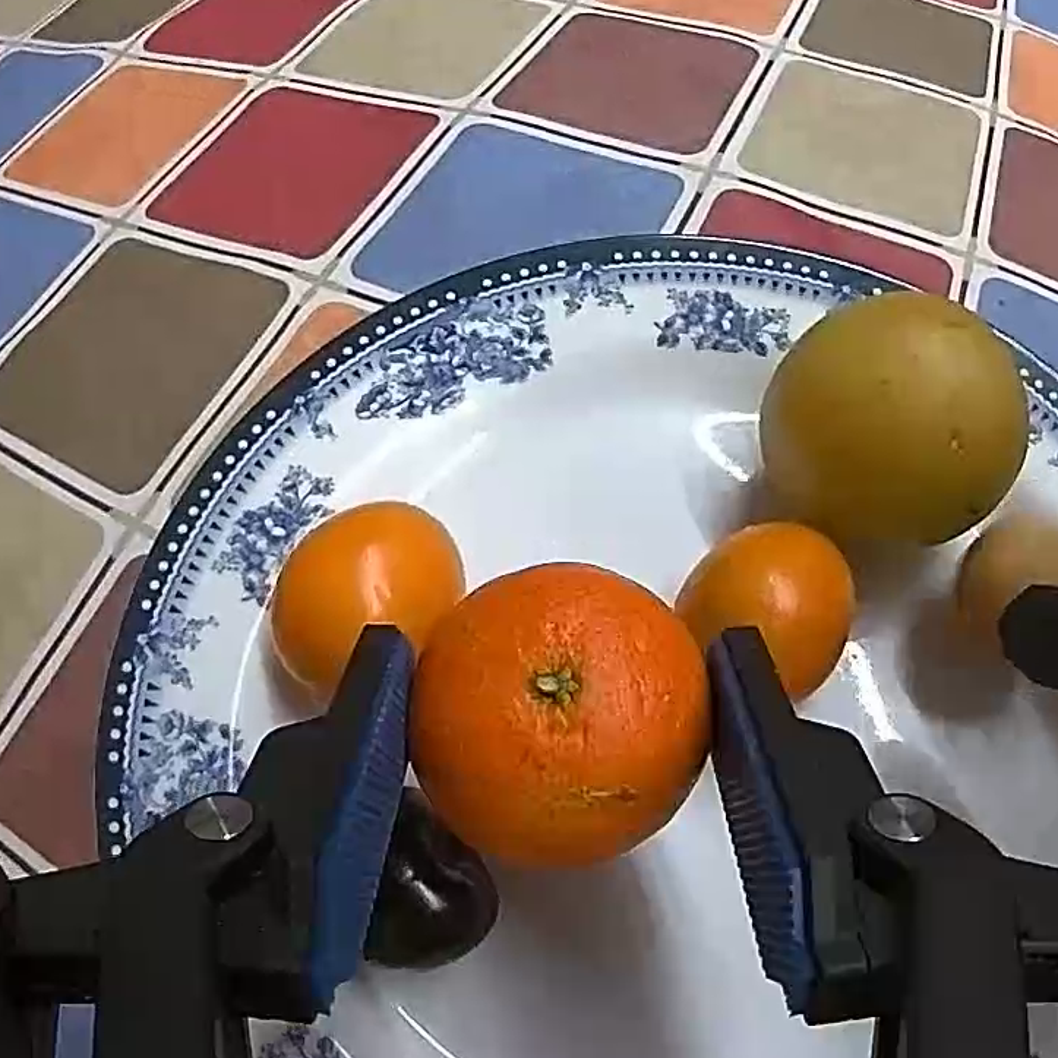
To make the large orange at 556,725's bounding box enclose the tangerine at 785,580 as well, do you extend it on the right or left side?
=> Right
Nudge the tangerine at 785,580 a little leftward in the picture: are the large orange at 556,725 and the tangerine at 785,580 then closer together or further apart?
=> Closer together
